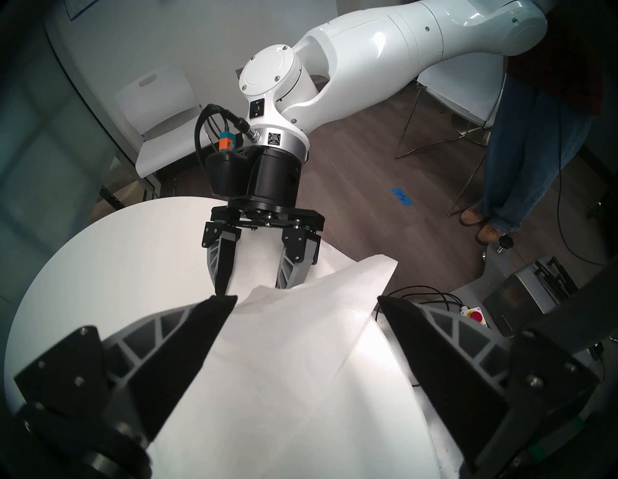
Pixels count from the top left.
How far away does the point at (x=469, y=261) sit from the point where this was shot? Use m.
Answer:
0.983
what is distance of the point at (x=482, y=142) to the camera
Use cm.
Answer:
138.4
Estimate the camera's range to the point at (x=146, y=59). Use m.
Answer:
1.194
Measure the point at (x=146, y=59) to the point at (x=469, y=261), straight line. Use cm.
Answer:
212.6
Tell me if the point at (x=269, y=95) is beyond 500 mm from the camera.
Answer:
No.
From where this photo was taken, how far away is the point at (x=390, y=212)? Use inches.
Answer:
47.8
